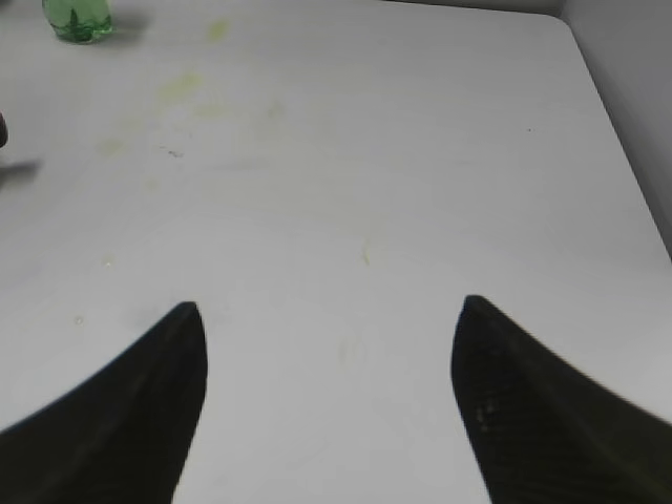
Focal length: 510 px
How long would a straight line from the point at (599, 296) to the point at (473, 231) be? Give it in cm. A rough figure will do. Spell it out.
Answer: Ten centimetres
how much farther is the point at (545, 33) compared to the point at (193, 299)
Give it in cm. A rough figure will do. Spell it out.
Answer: Twenty-five centimetres
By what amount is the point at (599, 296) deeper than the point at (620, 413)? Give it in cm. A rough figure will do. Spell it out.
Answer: Thirty-one centimetres
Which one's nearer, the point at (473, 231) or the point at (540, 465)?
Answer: The point at (540, 465)
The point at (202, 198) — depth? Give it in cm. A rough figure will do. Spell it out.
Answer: Forty-one centimetres
